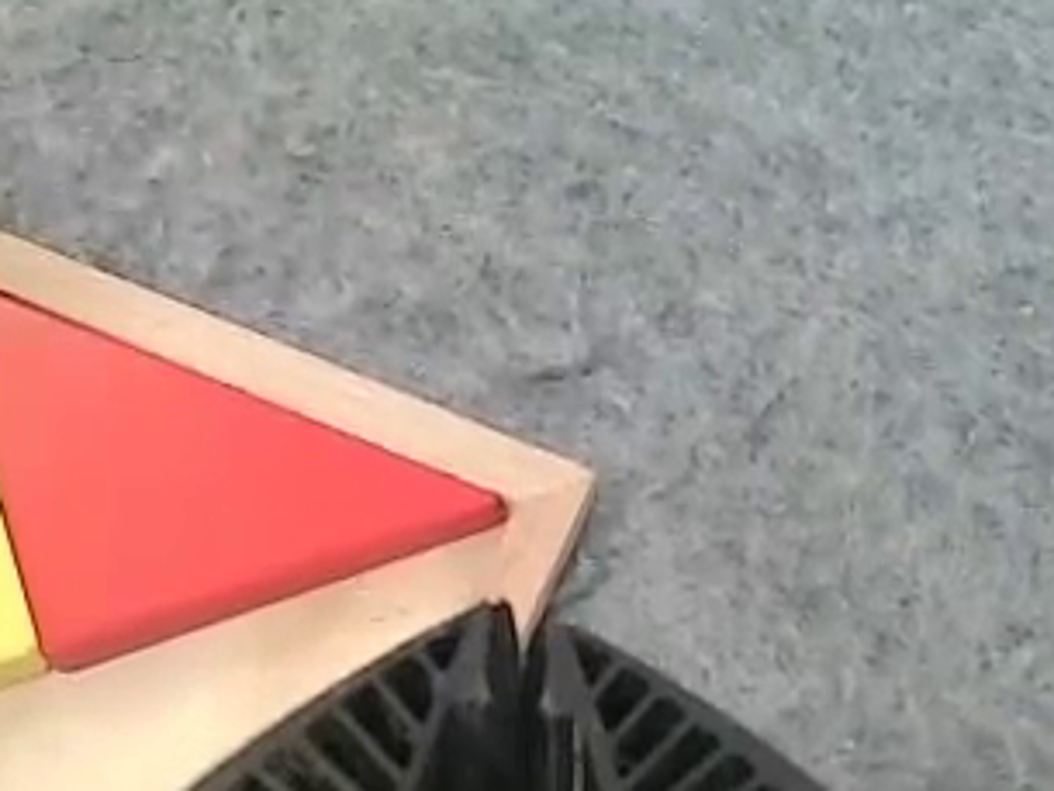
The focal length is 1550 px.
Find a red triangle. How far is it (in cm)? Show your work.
Pixel: (171, 499)
Edges: (119, 653), (227, 387)
Apparent size = sqrt((227 - 119)^2 + (653 - 387)^2) = 287 px
Real size ≈ 4.4 cm
Depth = focal length * real size / apparent size = 1550 * 4.4 / 287 = 23.8 cm
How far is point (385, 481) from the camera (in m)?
0.237
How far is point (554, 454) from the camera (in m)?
0.254
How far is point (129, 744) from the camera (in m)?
0.220
